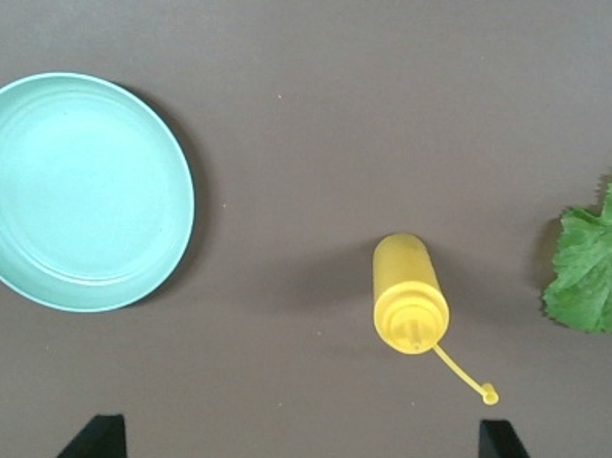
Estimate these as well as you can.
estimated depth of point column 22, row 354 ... 56.9 cm
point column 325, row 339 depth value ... 53.7 cm
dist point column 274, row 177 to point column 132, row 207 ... 12.3 cm
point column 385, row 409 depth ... 54.9 cm
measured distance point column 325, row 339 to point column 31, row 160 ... 29.2 cm
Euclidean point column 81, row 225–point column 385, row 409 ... 31.4 cm
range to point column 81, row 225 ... 52.6 cm
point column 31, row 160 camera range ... 51.5 cm
